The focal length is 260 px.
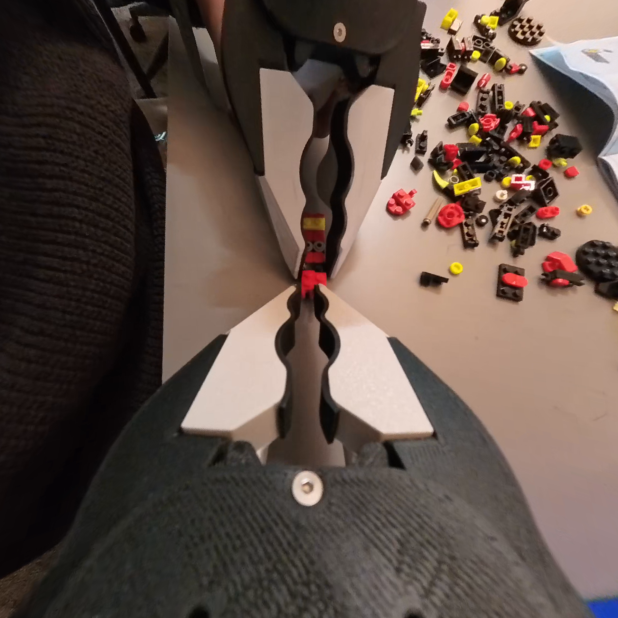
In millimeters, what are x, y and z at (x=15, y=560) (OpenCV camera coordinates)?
(-185, 159, 164)

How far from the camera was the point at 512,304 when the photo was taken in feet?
0.587

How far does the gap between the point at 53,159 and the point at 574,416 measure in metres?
0.319

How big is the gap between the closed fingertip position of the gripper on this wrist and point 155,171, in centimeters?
15.4

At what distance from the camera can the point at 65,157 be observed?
0.124m

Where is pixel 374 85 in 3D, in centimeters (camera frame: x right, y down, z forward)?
(3.1, -10.8, 12.5)

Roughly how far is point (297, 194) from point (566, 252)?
0.203 m

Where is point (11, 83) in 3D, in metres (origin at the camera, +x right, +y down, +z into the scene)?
(-0.138, -0.104, 0.120)

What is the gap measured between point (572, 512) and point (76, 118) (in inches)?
13.43

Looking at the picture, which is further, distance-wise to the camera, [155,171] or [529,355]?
[155,171]

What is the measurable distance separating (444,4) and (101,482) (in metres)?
0.422

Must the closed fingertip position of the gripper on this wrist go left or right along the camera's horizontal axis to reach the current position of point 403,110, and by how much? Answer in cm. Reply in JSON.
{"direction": "right", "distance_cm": 4.9}

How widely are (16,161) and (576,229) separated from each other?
342mm

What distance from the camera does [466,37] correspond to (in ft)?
0.750

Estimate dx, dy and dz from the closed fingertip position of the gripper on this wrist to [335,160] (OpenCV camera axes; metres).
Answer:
(0.016, -0.077, 0.006)

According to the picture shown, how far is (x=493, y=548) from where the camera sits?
0.043 m

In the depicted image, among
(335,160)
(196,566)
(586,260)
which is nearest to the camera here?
(196,566)

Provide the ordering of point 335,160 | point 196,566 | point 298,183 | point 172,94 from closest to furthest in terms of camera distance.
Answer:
1. point 196,566
2. point 298,183
3. point 335,160
4. point 172,94

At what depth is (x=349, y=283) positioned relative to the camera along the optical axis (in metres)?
0.179

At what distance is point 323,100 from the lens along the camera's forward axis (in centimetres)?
14.5

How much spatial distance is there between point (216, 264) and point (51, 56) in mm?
128

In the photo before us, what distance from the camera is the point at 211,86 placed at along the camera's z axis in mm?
215

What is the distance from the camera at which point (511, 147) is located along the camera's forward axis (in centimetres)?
20.2

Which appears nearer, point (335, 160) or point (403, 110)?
point (403, 110)

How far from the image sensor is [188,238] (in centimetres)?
18.2

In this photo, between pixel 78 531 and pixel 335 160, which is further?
pixel 335 160

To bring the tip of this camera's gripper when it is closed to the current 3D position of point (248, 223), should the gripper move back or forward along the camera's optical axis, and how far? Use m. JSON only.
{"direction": "forward", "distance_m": 0.034}
